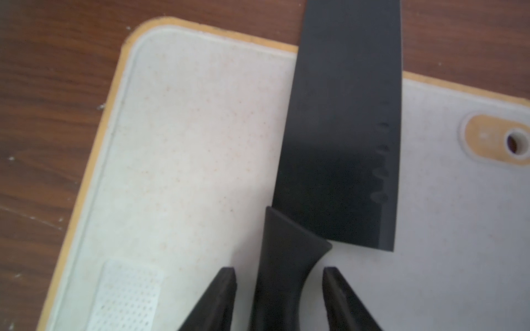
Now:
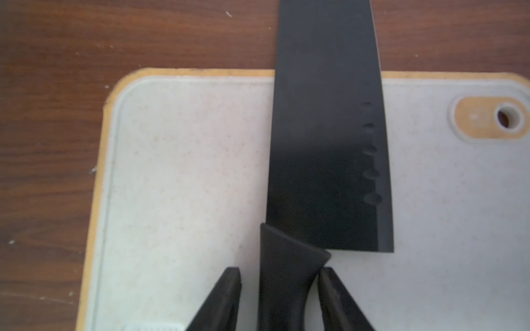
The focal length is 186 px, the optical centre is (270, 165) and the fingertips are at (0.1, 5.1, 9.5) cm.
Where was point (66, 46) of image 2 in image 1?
out of view
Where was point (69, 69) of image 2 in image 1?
[94, 2]
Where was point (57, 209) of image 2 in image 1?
[61, 137]
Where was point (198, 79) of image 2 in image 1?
[219, 39]
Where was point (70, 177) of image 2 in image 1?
[78, 108]
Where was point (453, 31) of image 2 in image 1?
[481, 47]
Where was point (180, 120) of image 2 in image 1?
[194, 76]
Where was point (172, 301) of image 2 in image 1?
[156, 248]
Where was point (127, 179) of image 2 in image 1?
[132, 122]
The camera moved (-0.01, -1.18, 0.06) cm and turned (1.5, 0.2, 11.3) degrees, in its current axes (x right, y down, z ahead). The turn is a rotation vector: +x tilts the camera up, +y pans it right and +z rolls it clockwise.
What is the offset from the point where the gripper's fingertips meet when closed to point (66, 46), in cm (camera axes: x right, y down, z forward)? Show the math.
Match in image 1: out of view, so can't triangulate
Depth: about 12.1 cm
Right of the camera: about -13.3 cm
Down from the camera: about -7.2 cm
From the fingertips = (right, down, depth) - fingertips = (-13.3, -7.2, 12.1) - (0.1, 5.1, 9.5) = (-13.4, -12.3, 2.6) cm
Between the fingers? no
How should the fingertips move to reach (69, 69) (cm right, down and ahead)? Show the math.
Match in image 1: (94, 2)
Lens distortion: small, but non-square pixels can throw off triangulation
Depth: about 11.8 cm
Right of the camera: about -12.8 cm
Down from the camera: about -5.7 cm
From the fingertips = (right, down, depth) - fingertips = (-12.8, -5.7, 11.8) - (0.1, 5.1, 9.5) = (-12.9, -10.8, 2.3) cm
Between the fingers? no
